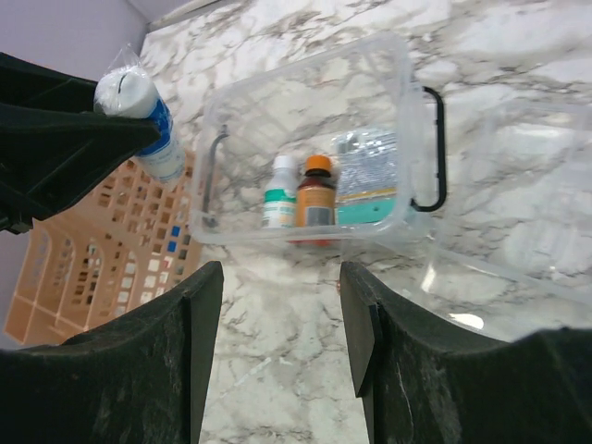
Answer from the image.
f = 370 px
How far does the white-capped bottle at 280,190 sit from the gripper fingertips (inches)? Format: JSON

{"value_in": 10.4}

